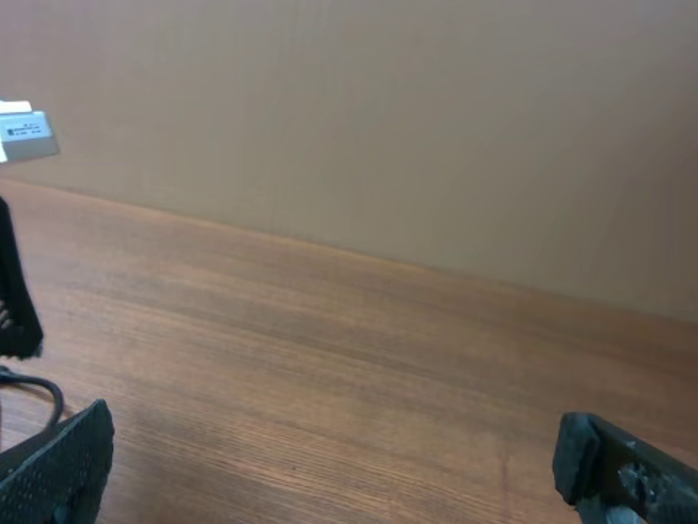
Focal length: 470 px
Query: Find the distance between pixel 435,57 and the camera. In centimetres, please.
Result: Roughly 53.9 cm.
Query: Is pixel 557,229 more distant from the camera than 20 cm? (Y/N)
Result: Y
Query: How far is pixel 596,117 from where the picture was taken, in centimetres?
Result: Looks like 53.2 cm.
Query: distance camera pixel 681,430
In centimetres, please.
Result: Roughly 40.6 cm.
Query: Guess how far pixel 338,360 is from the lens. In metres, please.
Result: About 0.423 m from the camera.
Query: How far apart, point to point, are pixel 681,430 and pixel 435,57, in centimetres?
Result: Estimated: 44.2 cm.
